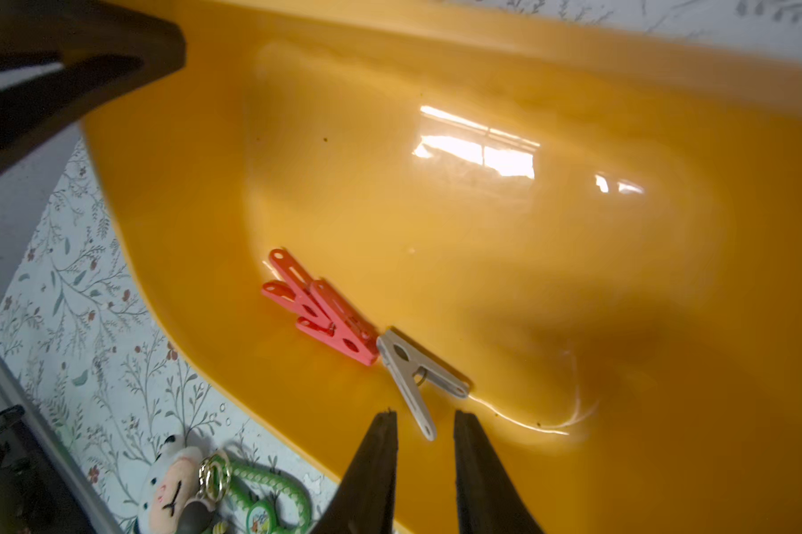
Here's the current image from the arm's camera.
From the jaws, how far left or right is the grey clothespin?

0.8 centimeters to the left.

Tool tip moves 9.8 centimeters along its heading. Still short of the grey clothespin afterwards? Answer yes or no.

No.

